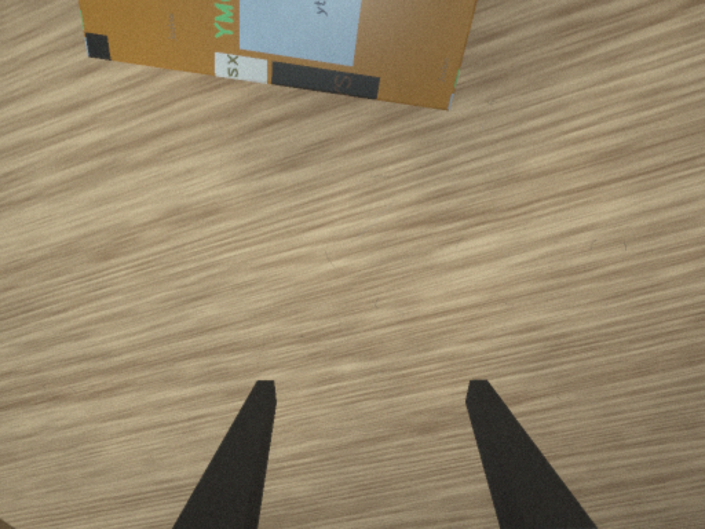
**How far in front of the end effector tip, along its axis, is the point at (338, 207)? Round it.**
7 centimetres.

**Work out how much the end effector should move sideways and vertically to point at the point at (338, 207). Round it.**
1 centimetre left, then 4 centimetres up.

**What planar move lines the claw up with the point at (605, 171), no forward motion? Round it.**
10 centimetres right, then 5 centimetres up.

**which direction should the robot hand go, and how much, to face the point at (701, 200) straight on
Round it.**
14 centimetres right, then 4 centimetres up.

